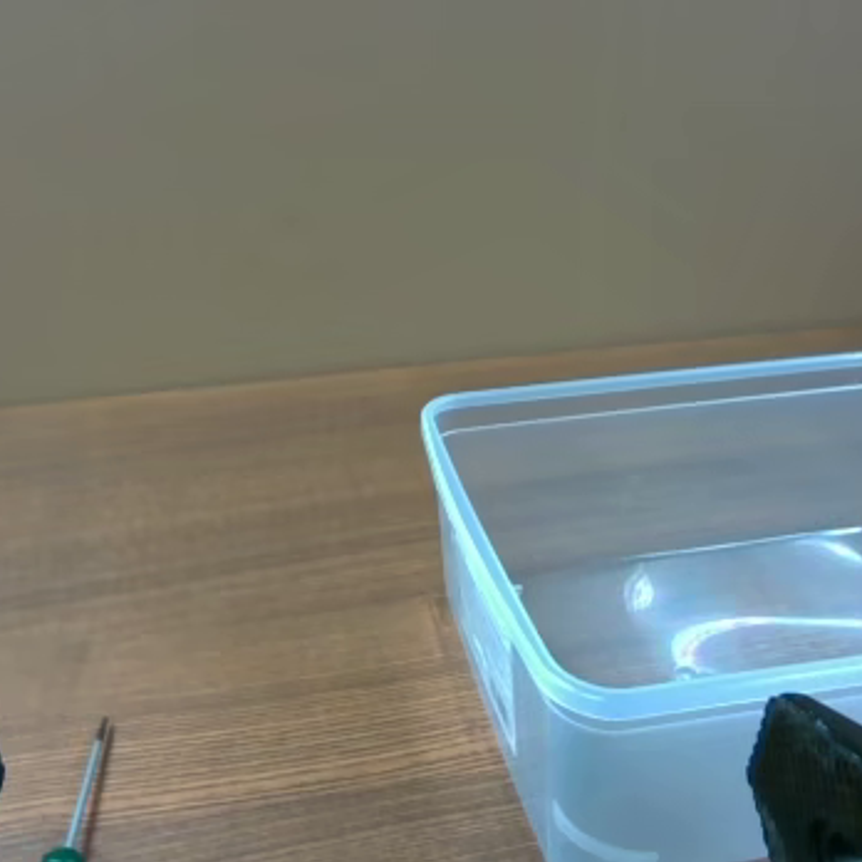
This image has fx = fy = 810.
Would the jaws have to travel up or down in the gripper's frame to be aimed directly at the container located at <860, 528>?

down

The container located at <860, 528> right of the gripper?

yes

